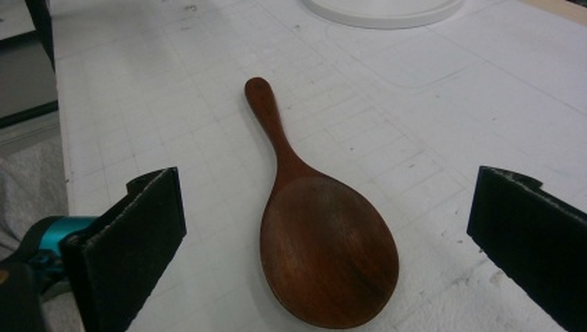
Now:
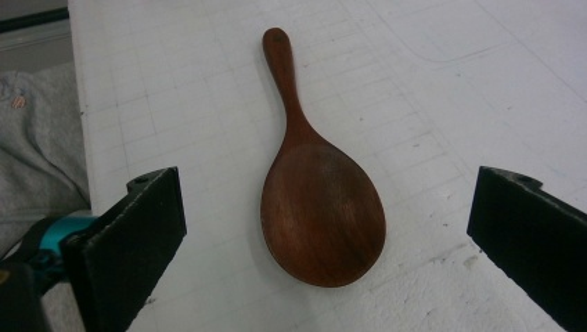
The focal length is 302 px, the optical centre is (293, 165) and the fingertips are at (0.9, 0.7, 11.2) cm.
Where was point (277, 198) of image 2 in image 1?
[277, 237]
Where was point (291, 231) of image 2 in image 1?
[296, 271]
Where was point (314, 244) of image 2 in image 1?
[323, 281]
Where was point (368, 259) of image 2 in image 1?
[385, 290]
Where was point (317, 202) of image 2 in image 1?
[320, 236]
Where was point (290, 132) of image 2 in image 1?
[281, 169]
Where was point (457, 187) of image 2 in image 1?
[462, 201]
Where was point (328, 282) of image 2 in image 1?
[345, 323]
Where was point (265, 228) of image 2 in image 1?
[267, 272]
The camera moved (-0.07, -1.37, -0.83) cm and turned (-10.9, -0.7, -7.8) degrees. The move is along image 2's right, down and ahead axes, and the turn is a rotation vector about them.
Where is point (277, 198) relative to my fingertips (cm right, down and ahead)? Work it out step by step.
In image 1: (277, 237)
Lens distortion: small
Without the rotation = (277, 237) rotated by (10.9, 0.7, 7.8) degrees = (276, 176)
Parallax in y = 176 - 198 = -22 px
Pixels from centre = 176 - 165 = 11 px
Depth = (focal length × move down - pixels from centre × move ahead) / parallax = (302 × (-1.37) - 11 × (-0.83)) / (-22) = (-413.74 - (-9.13)) / (-22) = -404.61 / (-22) = 18.4 cm
Right of the camera = (x - centre x) × depth / focal length = (277 - 293) × 18.4 / 302 = -1.0 cm
Down from the camera = (y - centre y) × depth / focal length = (198 - 165) × 18.4 / 302 = 2.0 cm
From the fingertips = (right, down, depth) - fingertips = (-1.0, 2.0, 18.4) - (0.9, 0.7, 11.2) = (-1.9, 1.3, 7.2) cm
Between the fingers? no
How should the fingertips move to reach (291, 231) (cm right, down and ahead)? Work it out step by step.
In image 1: (296, 271)
Lens distortion: small
Without the rotation = (296, 271) rotated by (10.9, 0.7, 7.8) degrees = (290, 210)
Parallax in y = 210 - 231 = -21 px
Pixels from centre = 210 - 165 = 45 px
Depth = (focal length × move down - pixels from centre × move ahead) / parallax = (302 × (-1.37) - 45 × (-0.83)) / (-21) = (-413.74 - (-37.35)) / (-21) = -376.39 / (-21) = 17.9 cm
Right of the camera = (x - centre x) × depth / focal length = (291 - 293) × 17.9 / 302 = -0.1 cm
Down from the camera = (y - centre y) × depth / focal length = (231 - 165) × 17.9 / 302 = 3.9 cm
From the fingertips = (right, down, depth) - fingertips = (-0.1, 3.9, 17.9) - (0.9, 0.7, 11.2) = (-1.0, 3.2, 6.7) cm
Between the fingers? no
